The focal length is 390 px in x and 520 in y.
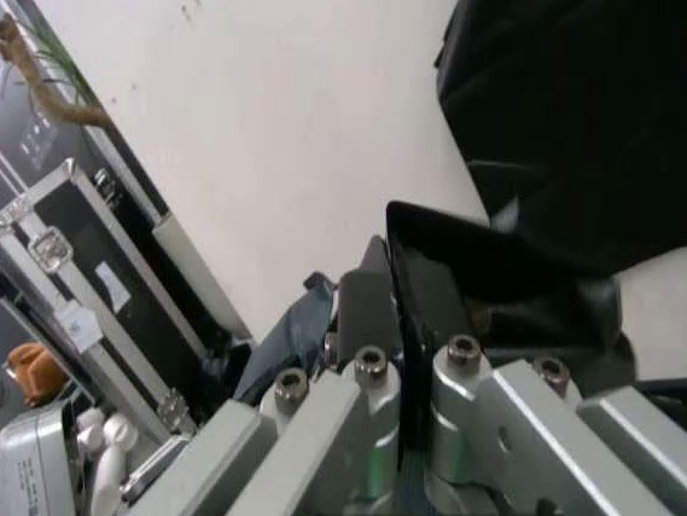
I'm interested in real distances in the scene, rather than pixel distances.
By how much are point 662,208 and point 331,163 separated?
1.293 ft

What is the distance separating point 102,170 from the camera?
1372 mm

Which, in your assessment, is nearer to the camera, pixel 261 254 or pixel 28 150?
pixel 261 254

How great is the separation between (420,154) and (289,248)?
0.976 ft

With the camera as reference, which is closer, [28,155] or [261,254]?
[261,254]

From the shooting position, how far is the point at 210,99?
0.63m

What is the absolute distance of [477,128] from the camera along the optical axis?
1.374 feet

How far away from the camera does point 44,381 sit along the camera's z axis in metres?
2.01

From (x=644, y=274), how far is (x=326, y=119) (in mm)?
417

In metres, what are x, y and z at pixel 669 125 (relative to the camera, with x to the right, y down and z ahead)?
(0.291, -0.089, 0.345)

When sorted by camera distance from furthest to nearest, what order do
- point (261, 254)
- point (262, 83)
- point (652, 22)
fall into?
point (261, 254), point (262, 83), point (652, 22)

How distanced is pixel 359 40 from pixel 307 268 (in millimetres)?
330

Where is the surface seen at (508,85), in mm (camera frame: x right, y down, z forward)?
(165, -129, 388)

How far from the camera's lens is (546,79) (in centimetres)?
37.1

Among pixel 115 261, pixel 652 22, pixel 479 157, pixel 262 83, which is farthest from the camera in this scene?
pixel 115 261

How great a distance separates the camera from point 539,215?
43.5cm

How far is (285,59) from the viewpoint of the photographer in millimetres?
534

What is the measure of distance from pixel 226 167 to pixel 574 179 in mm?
529

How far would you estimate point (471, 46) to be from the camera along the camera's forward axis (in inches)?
15.32

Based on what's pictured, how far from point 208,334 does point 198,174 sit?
2.240ft

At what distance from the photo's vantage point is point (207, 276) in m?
1.23

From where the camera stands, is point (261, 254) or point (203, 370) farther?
point (203, 370)

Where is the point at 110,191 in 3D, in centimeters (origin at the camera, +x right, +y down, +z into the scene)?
(-82.5, -17.6, 139.5)
